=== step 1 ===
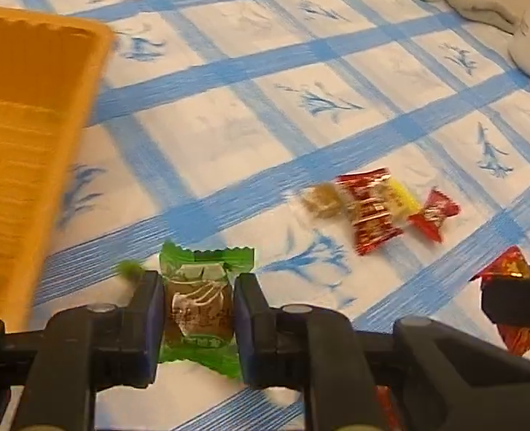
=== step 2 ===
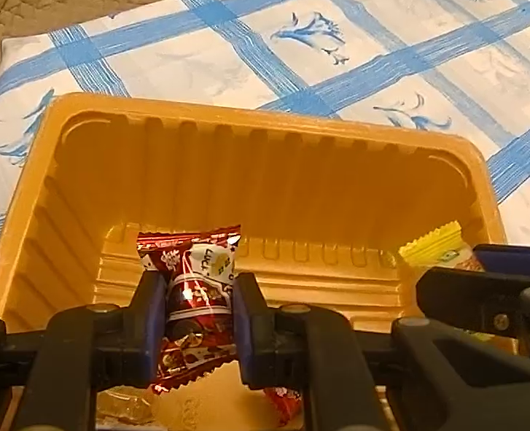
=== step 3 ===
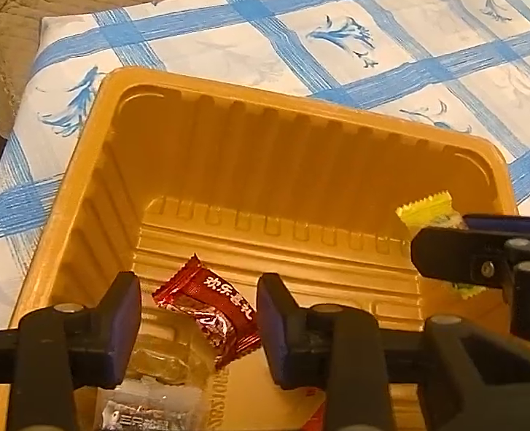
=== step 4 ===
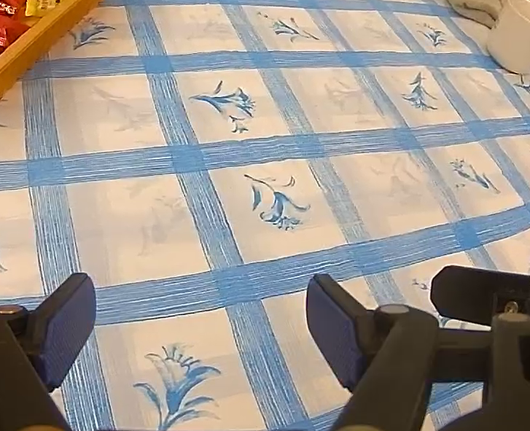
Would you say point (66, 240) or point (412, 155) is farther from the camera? Point (412, 155).
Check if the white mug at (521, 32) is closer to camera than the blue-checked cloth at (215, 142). No.
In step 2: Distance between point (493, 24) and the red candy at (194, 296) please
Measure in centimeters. 44.9 cm.
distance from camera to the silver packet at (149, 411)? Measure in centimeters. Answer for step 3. 20.6 cm.
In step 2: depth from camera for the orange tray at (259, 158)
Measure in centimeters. 25.6 cm.
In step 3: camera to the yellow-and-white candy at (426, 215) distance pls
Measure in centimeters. 20.9 cm.
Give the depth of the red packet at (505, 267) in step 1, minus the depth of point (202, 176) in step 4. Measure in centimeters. -20.7 cm.
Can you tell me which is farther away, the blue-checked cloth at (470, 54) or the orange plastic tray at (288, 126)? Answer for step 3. The blue-checked cloth.
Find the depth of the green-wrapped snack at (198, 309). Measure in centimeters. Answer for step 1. 14.3 cm.
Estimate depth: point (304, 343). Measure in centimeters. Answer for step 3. 10.1 cm.
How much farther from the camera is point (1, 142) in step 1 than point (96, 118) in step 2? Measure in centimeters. 9.6 cm.
